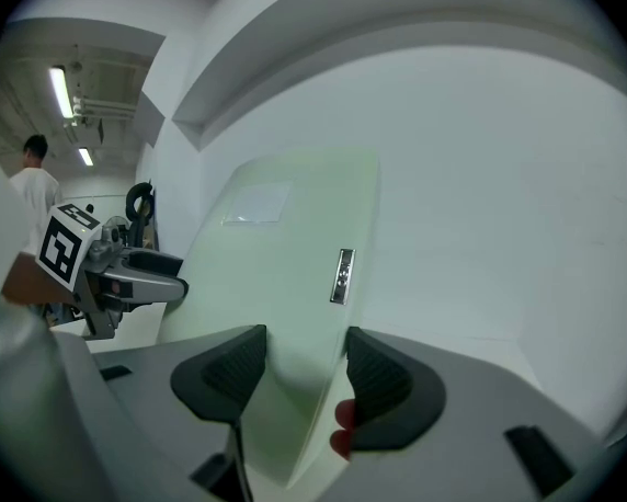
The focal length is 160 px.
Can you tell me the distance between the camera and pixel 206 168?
0.606 meters

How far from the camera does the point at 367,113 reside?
253mm

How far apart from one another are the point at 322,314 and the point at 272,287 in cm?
4.3

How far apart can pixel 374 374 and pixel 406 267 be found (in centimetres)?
23.7

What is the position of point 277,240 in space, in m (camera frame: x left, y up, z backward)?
(0.029, 0.008, -0.133)

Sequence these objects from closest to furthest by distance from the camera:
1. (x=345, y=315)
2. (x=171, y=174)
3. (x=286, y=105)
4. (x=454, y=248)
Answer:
(x=345, y=315), (x=454, y=248), (x=286, y=105), (x=171, y=174)

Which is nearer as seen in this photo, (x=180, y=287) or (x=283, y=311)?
(x=283, y=311)

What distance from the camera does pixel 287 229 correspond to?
13.4 cm

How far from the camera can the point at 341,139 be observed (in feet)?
0.956

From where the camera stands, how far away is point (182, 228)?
25.27 inches

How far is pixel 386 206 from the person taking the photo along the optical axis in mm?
272

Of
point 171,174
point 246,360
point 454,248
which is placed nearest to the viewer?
point 246,360

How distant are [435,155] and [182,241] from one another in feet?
3.020

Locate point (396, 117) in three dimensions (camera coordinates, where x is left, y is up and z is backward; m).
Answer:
(-0.149, 0.237, -0.229)

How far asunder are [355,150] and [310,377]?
0.195 metres

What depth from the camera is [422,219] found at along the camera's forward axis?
0.243 metres

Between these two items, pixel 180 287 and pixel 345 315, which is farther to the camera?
pixel 180 287

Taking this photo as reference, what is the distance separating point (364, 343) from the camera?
0.085 meters

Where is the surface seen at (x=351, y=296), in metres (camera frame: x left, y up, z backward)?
(-0.026, -0.031, -0.109)

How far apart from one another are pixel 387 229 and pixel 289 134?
1.054 feet

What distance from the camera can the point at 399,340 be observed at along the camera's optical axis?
8.2 cm

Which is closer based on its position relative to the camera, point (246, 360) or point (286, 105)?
point (246, 360)

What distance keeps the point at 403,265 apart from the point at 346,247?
205 millimetres
